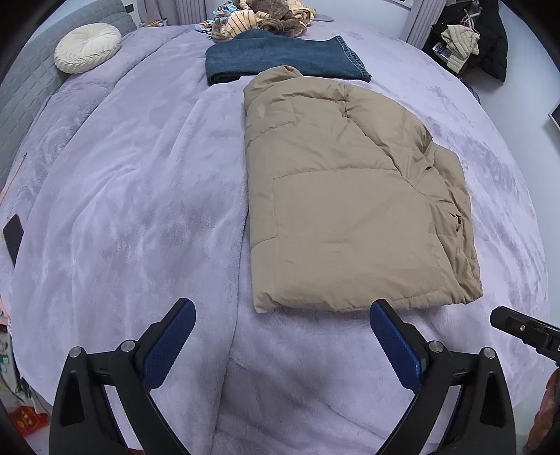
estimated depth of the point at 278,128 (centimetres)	21.4
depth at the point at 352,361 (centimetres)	21.3
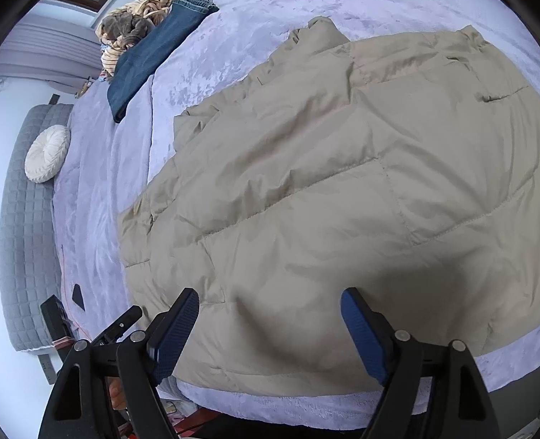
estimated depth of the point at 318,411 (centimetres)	15.4
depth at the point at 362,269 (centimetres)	11.2
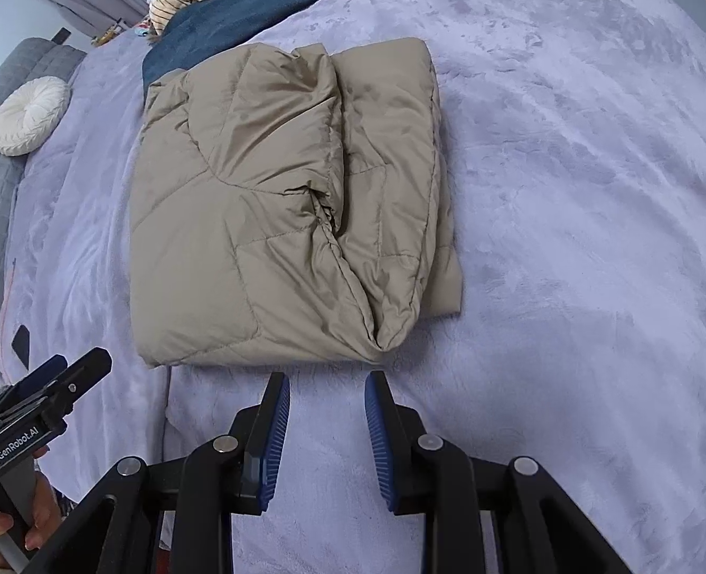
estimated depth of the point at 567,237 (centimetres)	20.4
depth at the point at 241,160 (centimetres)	19.2
